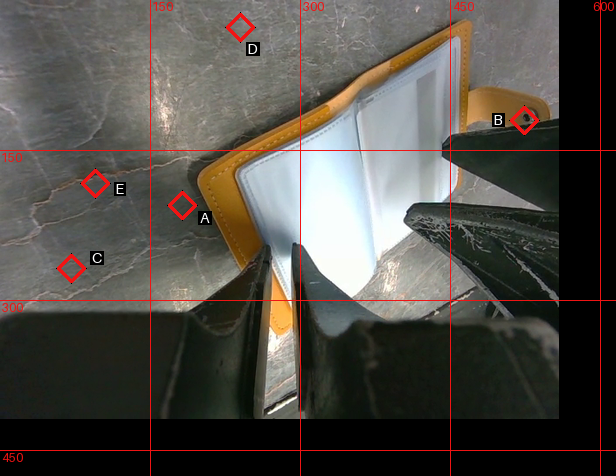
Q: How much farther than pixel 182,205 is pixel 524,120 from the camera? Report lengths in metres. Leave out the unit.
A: 0.060
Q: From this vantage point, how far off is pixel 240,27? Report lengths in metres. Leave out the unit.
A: 0.110
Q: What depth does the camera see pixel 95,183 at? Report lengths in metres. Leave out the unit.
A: 0.104
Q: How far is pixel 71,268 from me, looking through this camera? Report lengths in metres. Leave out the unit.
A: 0.109
